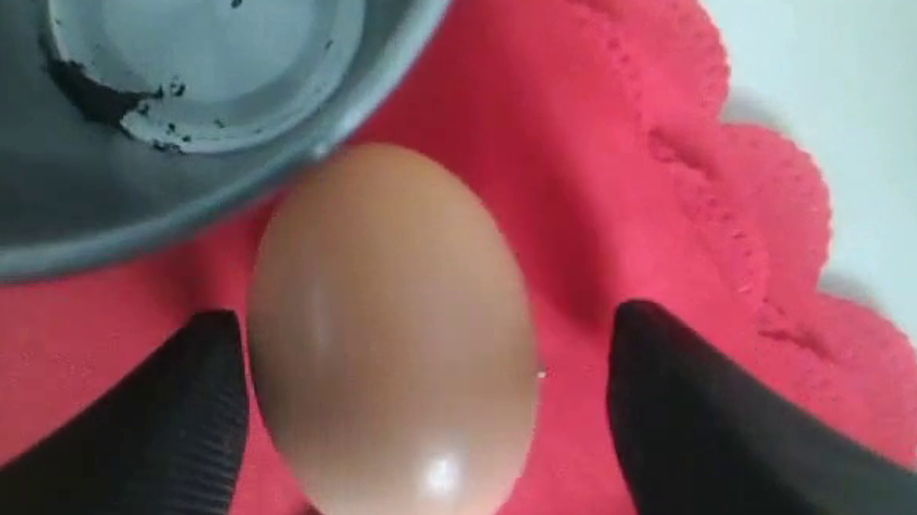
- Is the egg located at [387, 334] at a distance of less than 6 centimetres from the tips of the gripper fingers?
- Yes
